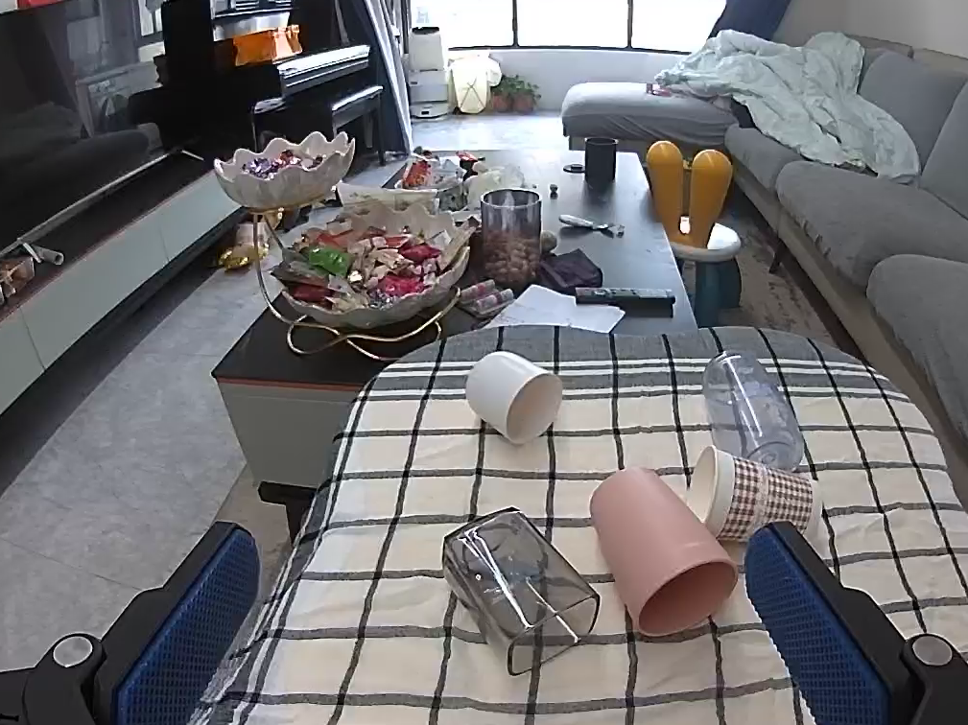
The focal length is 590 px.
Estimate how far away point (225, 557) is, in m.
0.091
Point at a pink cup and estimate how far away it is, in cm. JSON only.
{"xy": [671, 568], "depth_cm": 32.1}
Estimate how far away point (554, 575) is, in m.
0.338
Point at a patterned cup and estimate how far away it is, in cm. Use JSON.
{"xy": [735, 494], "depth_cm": 37.8}
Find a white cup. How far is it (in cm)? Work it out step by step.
Pixel: (510, 394)
Edge pixels: (468, 374), (554, 418)
Apparent span = sqrt((554 - 468)^2 + (418 - 374)^2) = 97 px
Actual span ≈ 8.4 cm
Distance from the camera = focal length * actual span / apparent span = 590 * 8.4 / 97 = 51.1 cm
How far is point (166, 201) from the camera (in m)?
1.696
